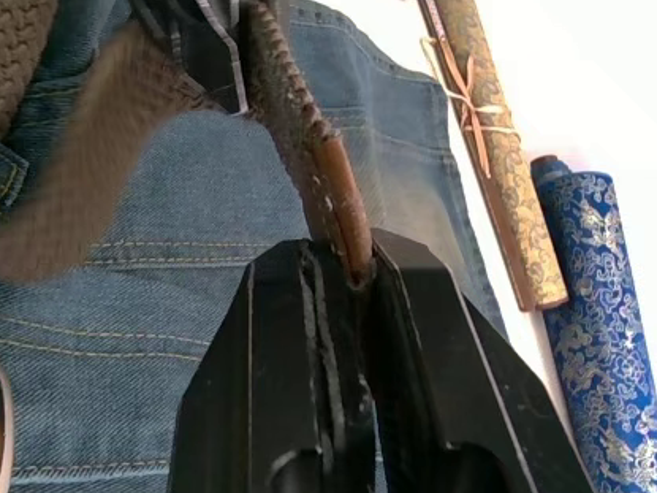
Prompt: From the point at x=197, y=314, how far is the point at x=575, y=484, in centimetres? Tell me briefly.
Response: Straight line: 18.0 centimetres.

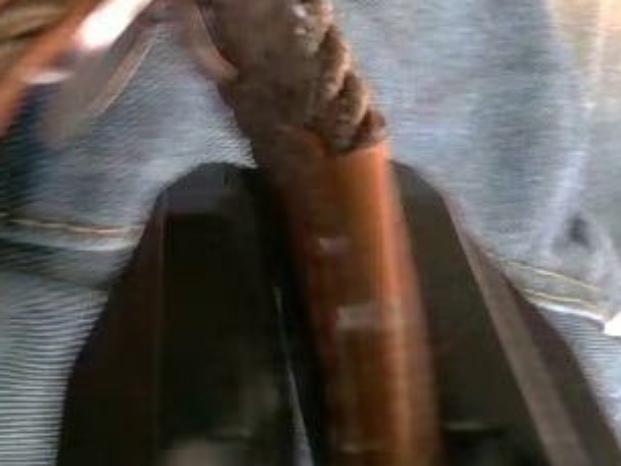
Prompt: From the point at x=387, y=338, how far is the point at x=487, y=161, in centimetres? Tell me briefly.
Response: Straight line: 15.9 centimetres.

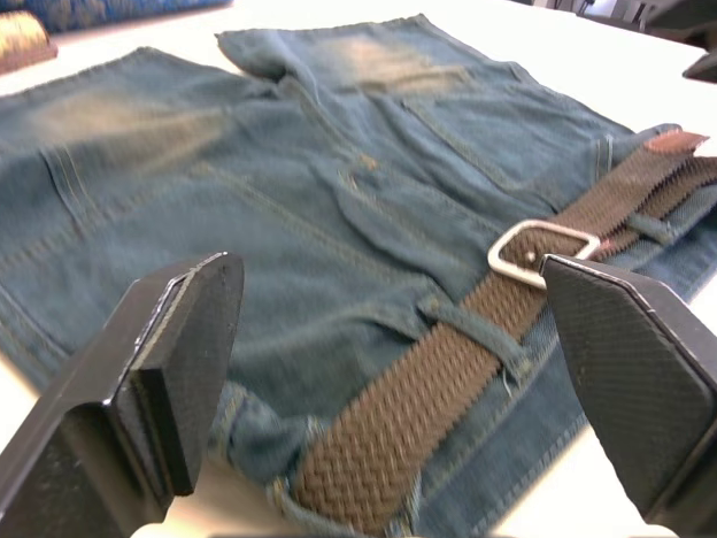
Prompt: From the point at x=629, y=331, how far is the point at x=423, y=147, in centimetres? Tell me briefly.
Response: Straight line: 28.6 centimetres.

